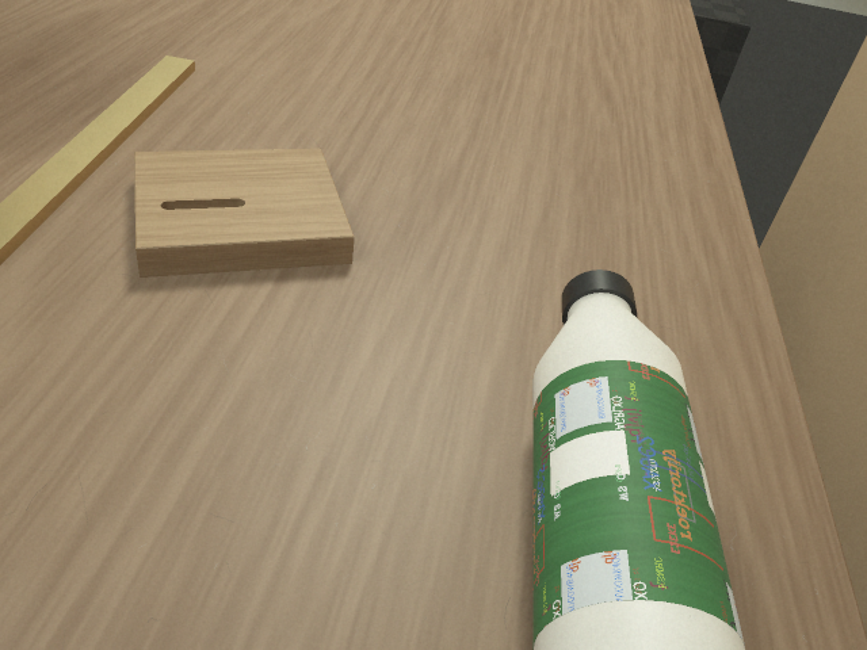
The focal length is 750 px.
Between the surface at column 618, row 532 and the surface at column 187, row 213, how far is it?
About 241 mm.
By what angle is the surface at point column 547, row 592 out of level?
About 73°.
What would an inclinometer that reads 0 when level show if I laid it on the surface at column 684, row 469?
About 25°.
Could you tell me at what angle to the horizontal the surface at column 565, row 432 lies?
About 52°.
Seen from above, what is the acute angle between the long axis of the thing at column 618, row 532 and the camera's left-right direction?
About 84°.
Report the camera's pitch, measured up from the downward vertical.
About 50°.
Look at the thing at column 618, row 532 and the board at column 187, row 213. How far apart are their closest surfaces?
About 100 mm.
